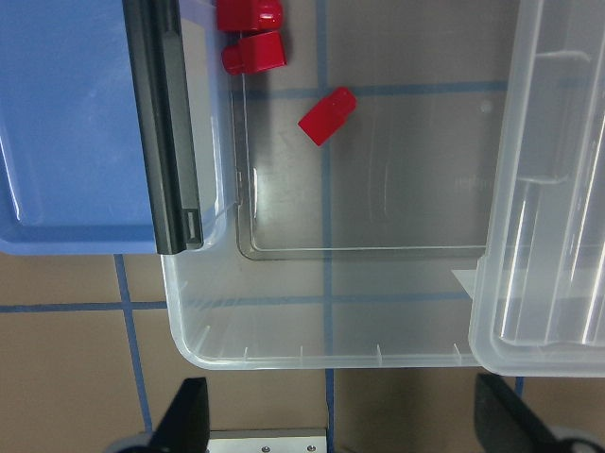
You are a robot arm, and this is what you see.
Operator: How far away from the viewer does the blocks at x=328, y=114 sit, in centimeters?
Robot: I'd estimate 41.2 cm.
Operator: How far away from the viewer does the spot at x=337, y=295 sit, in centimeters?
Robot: I'd estimate 51.3 cm.
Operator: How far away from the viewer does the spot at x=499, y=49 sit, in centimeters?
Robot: I'd estimate 43.0 cm.
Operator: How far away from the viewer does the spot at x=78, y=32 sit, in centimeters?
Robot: I'd estimate 42.6 cm.
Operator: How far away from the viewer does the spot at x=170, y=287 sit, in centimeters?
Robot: I'd estimate 32.6 cm.
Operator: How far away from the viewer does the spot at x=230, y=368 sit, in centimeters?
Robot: I'd estimate 34.2 cm.
